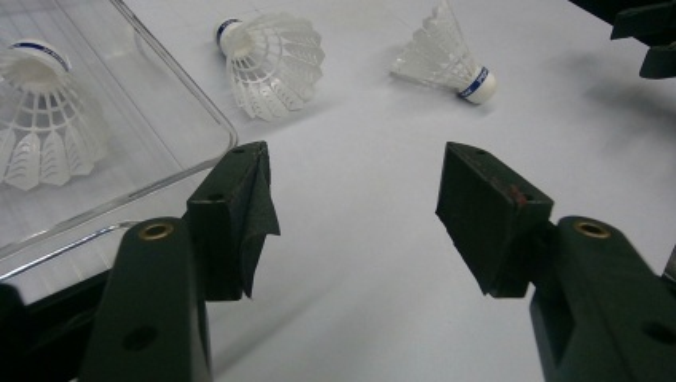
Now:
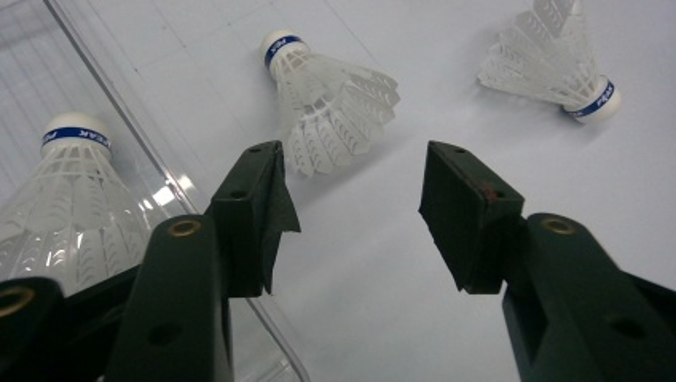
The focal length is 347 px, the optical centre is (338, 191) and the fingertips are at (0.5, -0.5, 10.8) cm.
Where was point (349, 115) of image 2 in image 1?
[286, 81]
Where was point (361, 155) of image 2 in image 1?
[296, 110]
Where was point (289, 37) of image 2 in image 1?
[233, 19]
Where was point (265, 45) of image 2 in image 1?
[215, 28]
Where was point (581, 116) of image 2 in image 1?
[470, 94]
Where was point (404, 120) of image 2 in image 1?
[333, 91]
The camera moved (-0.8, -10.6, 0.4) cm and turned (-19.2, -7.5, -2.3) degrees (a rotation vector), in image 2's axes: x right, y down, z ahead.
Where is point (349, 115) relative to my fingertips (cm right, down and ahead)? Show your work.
In image 1: (286, 81)
Lens distortion: small
Corrected for the turn = (286, 81) rotated by (19.2, 7.5, 2.3) degrees = (335, -68)
Shift in y = -68 - 115 = -183 px
Pixels from centre = -68 - 191 = -259 px
Depth = (focal length × move down - pixels from centre × move ahead) / shift = (347 × (-10.6) - (-259) × 0.4) / (-183) = (-3678.2 - (-103.6)) / (-183) = -3574.6 / (-183) = 19.5 cm
Right of the camera = (x - centre x) × depth / focal length = (349 - 338) × 19.5 / 347 = 0.6 cm
Down from the camera = (y - centre y) × depth / focal length = (115 - 191) × 19.5 / 347 = -4.3 cm
From the fingertips = (right, down, depth) - fingertips = (0.6, -4.3, 19.5) - (0.5, -0.5, 10.8) = (0.1, -3.8, 8.7) cm
Is that point where the fingertips would close? no
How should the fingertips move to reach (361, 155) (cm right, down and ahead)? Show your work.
In image 1: (296, 110)
Lens distortion: small
Corrected for the turn = (296, 110) rotated by (19.2, 7.5, 2.3) degrees = (346, -29)
Shift in y = -29 - 155 = -184 px
Pixels from centre = -29 - 191 = -220 px
Depth = (focal length × move down - pixels from centre × move ahead) / shift = (347 × (-10.6) - (-220) × 0.4) / (-184) = (-3678.2 - (-88)) / (-184) = -3590.2 / (-184) = 19.5 cm
Right of the camera = (x - centre x) × depth / focal length = (361 - 338) × 19.5 / 347 = 1.3 cm
Down from the camera = (y - centre y) × depth / focal length = (155 - 191) × 19.5 / 347 = -2.0 cm
From the fingertips = (right, down, depth) - fingertips = (1.3, -2.0, 19.5) - (0.5, -0.5, 10.8) = (0.8, -1.5, 8.7) cm
Is that point where the fingertips would close? no
